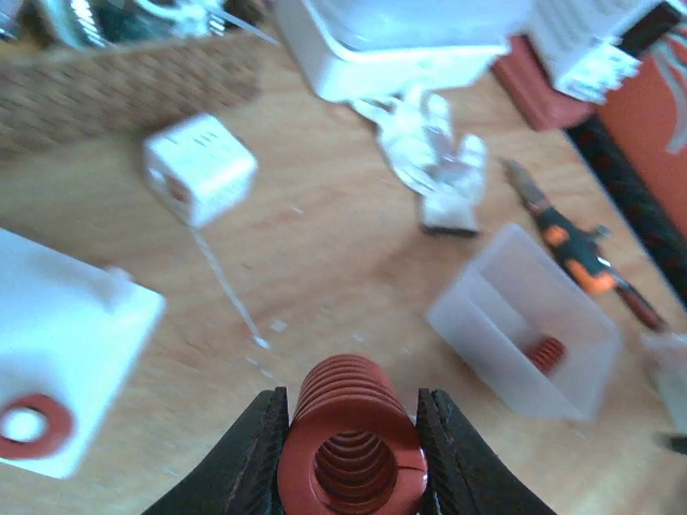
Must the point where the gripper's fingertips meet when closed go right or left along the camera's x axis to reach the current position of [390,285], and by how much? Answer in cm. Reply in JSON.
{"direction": "right", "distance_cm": 3.6}

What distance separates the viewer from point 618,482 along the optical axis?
1.310ft

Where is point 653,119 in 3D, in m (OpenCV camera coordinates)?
(0.444, -0.210, 0.607)

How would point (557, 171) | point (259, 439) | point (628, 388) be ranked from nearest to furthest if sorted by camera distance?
point (259, 439) → point (628, 388) → point (557, 171)

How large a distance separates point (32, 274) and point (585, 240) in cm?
52.2

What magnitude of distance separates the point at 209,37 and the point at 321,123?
0.154 meters

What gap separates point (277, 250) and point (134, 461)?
7.21 inches

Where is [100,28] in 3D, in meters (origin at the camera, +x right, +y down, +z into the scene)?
(-0.169, -0.158, 0.279)

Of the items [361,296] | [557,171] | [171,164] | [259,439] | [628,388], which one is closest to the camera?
[259,439]

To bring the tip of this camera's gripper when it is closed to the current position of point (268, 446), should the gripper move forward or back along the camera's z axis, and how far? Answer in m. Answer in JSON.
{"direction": "back", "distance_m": 0.023}

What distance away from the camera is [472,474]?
57mm

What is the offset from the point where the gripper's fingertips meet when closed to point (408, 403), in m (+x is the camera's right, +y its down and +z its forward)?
(0.047, 0.084, 0.253)

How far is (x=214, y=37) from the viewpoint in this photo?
307 millimetres

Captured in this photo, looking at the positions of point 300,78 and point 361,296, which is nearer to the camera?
point 361,296

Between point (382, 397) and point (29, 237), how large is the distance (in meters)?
0.308

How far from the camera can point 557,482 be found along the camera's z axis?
1.223ft

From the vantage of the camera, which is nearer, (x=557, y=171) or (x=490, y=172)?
(x=490, y=172)

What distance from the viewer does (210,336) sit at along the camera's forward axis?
309mm

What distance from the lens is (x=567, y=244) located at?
1.569 feet

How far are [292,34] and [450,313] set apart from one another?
0.337 meters

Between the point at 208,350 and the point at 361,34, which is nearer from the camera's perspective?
the point at 208,350

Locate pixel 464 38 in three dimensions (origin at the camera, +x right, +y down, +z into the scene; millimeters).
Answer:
(126, -249, 460)

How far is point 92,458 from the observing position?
9.92 inches

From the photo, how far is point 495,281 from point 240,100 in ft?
1.000

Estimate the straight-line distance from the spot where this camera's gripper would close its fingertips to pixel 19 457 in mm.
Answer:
190

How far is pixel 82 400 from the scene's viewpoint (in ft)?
0.819

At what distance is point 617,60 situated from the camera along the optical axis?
536 millimetres
